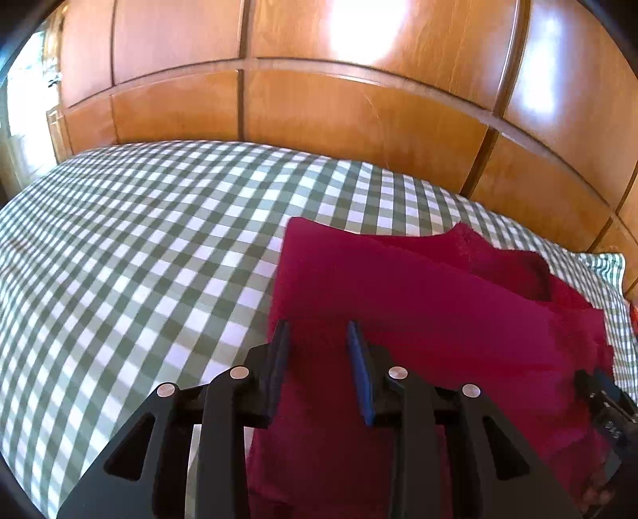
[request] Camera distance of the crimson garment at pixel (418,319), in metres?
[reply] 0.14 metres
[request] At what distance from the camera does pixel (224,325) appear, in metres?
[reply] 0.14 metres
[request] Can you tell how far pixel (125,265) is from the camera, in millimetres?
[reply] 160 millimetres
